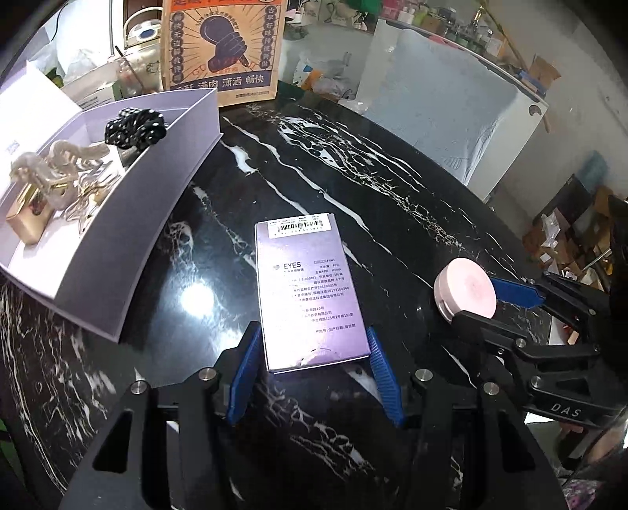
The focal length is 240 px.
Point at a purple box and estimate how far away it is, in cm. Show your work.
Pixel: (313, 325)
Edges: (259, 299), (352, 284)
Apparent span = √((352 − 259)² + (299 − 284)²) = 94 px
Physical span ≈ 4.9 cm
Distance from the camera = focal length × physical span ÷ apparent span = 240 × 4.9 ÷ 94 = 12.5 cm
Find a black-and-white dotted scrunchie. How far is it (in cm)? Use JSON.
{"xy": [138, 128], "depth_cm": 10.5}
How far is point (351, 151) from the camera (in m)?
0.24
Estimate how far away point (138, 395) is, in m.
0.06
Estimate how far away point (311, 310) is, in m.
0.12
